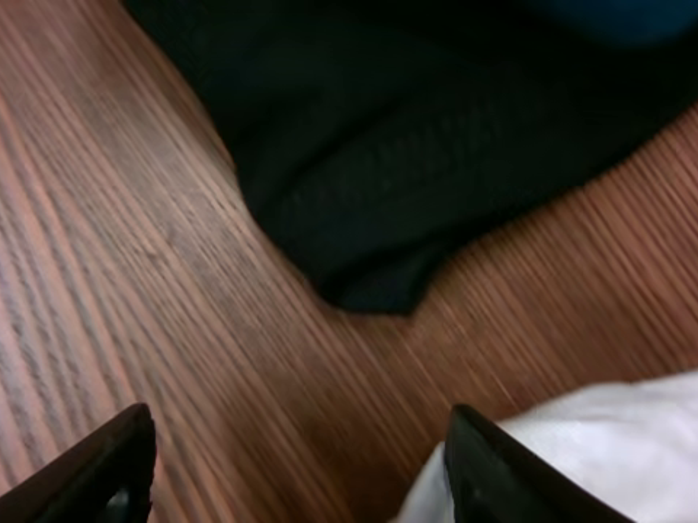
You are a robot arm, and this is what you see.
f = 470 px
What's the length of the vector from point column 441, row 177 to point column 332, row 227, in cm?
~2.5 cm

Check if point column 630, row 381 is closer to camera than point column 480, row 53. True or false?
False

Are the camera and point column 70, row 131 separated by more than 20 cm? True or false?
False

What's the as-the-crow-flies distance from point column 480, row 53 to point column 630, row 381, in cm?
~9.4 cm

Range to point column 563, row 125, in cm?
~11.2 cm

